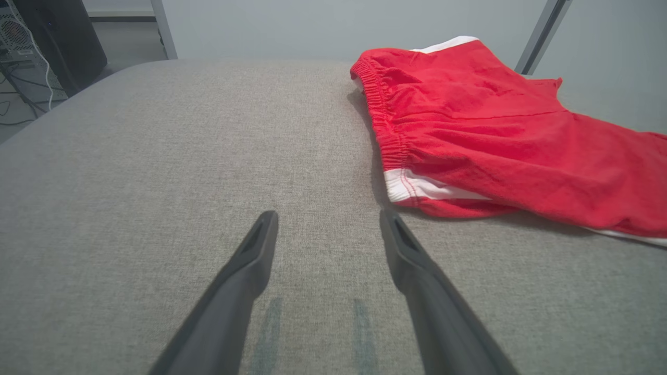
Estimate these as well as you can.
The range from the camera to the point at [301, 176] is 199 mm.
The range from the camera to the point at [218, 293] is 68 mm.
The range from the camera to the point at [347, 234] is 169 mm.
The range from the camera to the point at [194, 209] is 174 mm.
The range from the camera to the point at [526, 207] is 167 mm.
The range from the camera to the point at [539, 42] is 673 mm.
